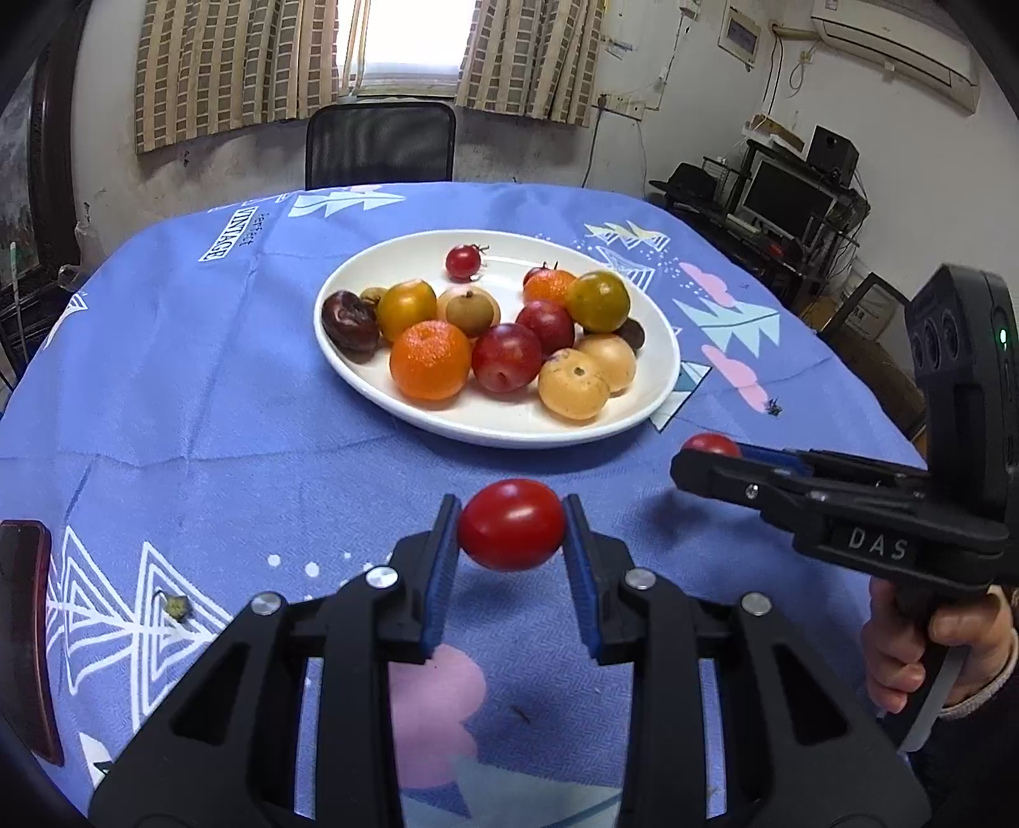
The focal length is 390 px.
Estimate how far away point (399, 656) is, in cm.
6.4
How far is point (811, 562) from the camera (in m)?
0.180
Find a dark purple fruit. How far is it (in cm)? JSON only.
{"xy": [348, 317], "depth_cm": 21.0}
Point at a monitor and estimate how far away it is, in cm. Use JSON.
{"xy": [780, 199], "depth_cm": 122.4}
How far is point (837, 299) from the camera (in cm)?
109.3
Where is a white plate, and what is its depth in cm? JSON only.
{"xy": [518, 254], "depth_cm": 35.0}
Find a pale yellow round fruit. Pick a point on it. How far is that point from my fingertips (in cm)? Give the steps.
Where the fingertips would meet: at (508, 506), depth ≈ 13.1 cm
Pale yellow round fruit: at (617, 364), depth ≈ 23.6 cm
Forward = object depth - fingertip depth = 23.6 - 13.1 = 10.5 cm
Right of the fingertips ≈ 6.7 cm
Down from the fingertips ≈ -6.0 cm
Straight-line distance = sqrt(forward^2 + right^2 + down^2) = sqrt(10.5^2 + 6.7^2 + (-6.0)^2) = 13.8 cm
